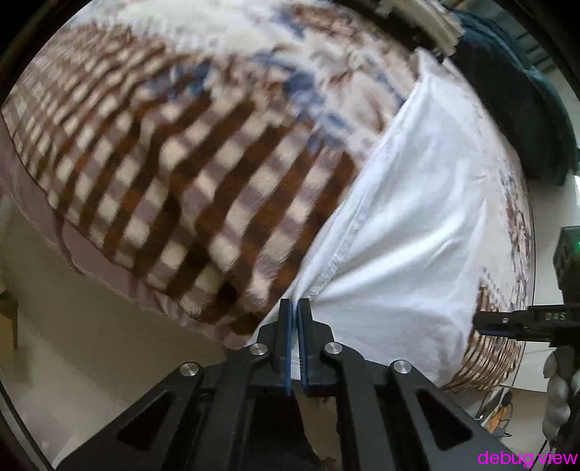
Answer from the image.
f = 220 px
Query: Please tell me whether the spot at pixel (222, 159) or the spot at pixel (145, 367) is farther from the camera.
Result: The spot at pixel (145, 367)
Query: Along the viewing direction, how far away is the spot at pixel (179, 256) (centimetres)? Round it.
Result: 11 cm
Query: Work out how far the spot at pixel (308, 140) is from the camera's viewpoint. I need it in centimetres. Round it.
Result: 14 cm
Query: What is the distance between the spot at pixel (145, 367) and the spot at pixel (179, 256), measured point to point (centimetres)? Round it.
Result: 75 cm
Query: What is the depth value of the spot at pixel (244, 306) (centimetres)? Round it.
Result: 12 cm
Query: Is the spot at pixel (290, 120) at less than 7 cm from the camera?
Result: No
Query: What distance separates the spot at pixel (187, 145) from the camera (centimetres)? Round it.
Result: 11 cm
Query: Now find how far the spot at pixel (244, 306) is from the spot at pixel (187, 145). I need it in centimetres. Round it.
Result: 10 cm
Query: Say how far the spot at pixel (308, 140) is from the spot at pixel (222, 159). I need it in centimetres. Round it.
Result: 6 cm
